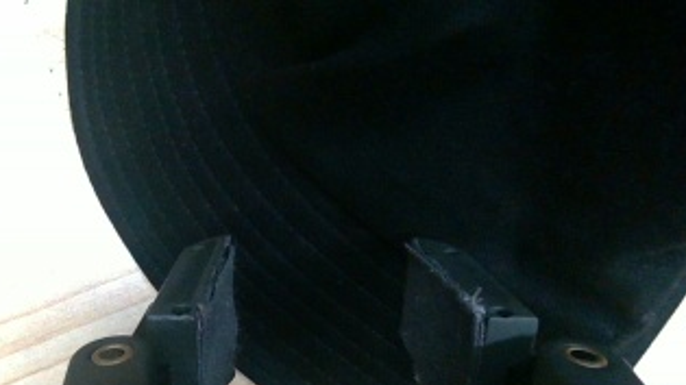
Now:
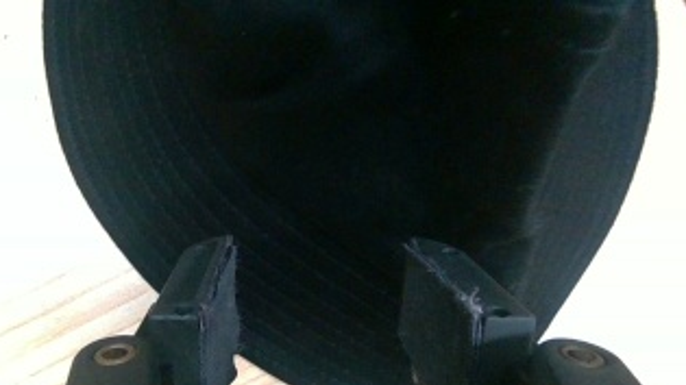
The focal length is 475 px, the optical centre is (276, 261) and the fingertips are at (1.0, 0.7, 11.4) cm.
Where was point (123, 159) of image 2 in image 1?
[140, 141]
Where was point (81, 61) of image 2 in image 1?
[106, 31]
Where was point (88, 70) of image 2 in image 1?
[113, 40]
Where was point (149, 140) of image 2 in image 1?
[173, 119]
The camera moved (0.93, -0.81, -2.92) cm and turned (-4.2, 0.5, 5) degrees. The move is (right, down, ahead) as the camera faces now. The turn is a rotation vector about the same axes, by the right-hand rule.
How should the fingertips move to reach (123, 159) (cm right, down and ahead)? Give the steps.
Match in image 1: (140, 141)
Lens distortion: small
Without the rotation = (140, 141) rotated by (4.2, -0.5, -5) degrees = (121, 116)
Shift in y = 116 − 159 = -43 px
Pixels from centre = 116 − 261 = -145 px
Depth = (focal length × move down − pixels from centre × move ahead) / shift = (475 × (-0.81) − (-145) × (-2.92)) / (-43) = (-384.75 − 423.4) / (-43) = -808.15 / (-43) = 18.8 cm
Right of the camera = (x − centre x) × depth / focal length = (123 − 276) × 18.8 / 475 = -6.1 cm
Down from the camera = (y − centre y) × depth / focal length = (159 − 261) × 18.8 / 475 = -4.0 cm
Offset = (right, down, depth) − fingertips = (-6.1, -4.0, 18.8) − (1.0, 0.7, 11.4) = (-7.1, -4.7, 7.4) cm
Between the fingers? no
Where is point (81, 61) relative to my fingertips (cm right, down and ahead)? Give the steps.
Match in image 1: (106, 31)
Lens distortion: small
Without the rotation = (106, 31) rotated by (4.2, -0.5, -5) degrees = (73, 2)
Shift in y = 2 − 61 = -59 px
Pixels from centre = 2 − 261 = -259 px
Depth = (focal length × move down − pixels from centre × move ahead) / shift = (475 × (-0.81) − (-259) × (-2.92)) / (-59) = (-384.75 − 756.28) / (-59) = -1141.03 / (-59) = 19.3 cm
Right of the camera = (x − centre x) × depth / focal length = (81 − 276) × 19.3 / 475 = -7.9 cm
Down from the camera = (y − centre y) × depth / focal length = (61 − 261) × 19.3 / 475 = -8.1 cm
Offset = (right, down, depth) − fingertips = (-7.9, -8.1, 19.3) − (1.0, 0.7, 11.4) = (-8.9, -8.8, 7.9) cm
Between the fingers? no
